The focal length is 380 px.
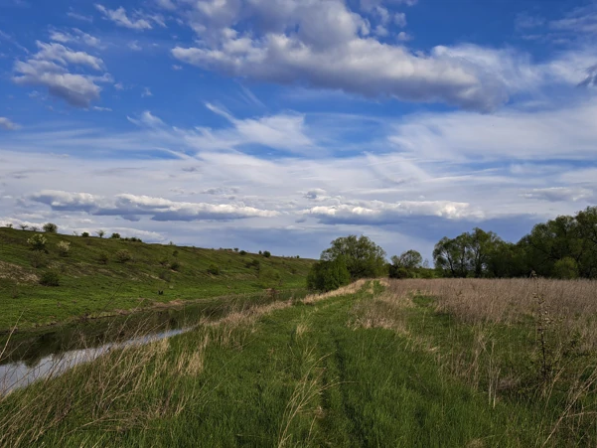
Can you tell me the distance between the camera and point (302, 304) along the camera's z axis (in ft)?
84.6

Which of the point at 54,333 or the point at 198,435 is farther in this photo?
the point at 54,333

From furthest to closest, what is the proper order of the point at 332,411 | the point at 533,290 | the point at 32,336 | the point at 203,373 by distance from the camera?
the point at 32,336
the point at 533,290
the point at 203,373
the point at 332,411

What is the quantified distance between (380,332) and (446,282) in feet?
92.3

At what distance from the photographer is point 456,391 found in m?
6.82

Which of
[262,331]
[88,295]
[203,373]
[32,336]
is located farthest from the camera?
[88,295]

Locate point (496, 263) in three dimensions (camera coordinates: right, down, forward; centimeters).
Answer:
(3998, 808, 7326)

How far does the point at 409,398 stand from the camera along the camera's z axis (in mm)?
6602

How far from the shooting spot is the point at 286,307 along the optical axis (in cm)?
2341

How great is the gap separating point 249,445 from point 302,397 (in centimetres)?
149

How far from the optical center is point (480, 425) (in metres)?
5.44

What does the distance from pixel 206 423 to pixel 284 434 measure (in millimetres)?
1502

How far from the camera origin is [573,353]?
7671 mm

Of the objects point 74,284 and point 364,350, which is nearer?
point 364,350

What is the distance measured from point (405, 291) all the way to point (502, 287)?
7.83 meters

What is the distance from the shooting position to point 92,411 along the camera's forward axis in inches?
254

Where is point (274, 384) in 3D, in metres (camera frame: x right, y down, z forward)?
(-0.46, 3.29, 7.80)

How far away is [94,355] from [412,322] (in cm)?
1174

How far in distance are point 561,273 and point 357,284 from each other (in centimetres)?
2786

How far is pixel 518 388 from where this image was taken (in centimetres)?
712

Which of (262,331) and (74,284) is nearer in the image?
(262,331)

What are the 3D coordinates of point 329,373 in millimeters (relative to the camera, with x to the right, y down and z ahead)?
(725, 3427, 8608)

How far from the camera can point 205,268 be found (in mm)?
81246
